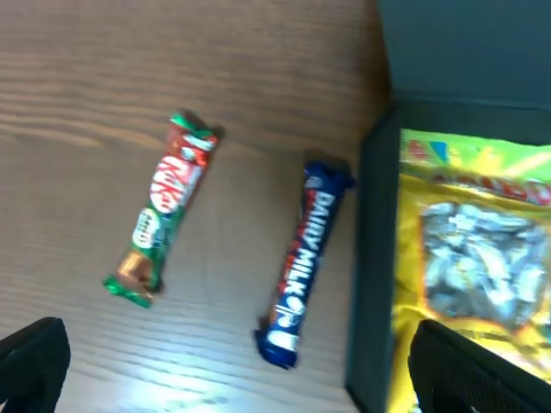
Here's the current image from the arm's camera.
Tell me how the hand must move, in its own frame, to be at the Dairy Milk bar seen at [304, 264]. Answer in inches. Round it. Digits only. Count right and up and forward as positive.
2, -3, 5

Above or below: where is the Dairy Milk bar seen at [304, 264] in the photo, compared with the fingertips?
above

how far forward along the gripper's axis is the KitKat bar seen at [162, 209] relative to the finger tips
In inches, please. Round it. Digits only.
7

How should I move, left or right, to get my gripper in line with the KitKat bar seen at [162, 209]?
left

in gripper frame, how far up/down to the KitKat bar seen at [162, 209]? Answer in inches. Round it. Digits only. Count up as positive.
-2

